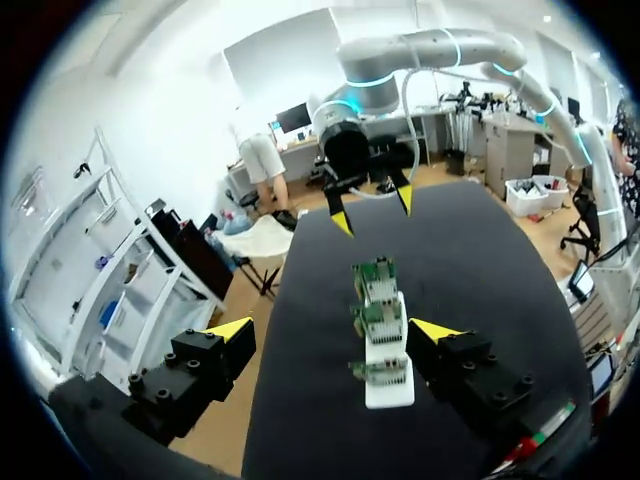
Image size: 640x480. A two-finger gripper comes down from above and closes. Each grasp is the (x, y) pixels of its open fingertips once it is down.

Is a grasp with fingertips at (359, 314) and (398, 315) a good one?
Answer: No

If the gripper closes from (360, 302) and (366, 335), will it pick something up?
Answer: Yes

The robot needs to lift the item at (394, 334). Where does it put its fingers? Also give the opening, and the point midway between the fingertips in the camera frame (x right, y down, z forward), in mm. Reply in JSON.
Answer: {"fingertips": [[350, 322], [405, 307]], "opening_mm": 77, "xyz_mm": [65, 95, 266]}

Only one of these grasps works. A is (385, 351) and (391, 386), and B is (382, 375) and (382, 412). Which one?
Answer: A

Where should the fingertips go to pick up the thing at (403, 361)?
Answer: [[368, 392], [395, 346]]

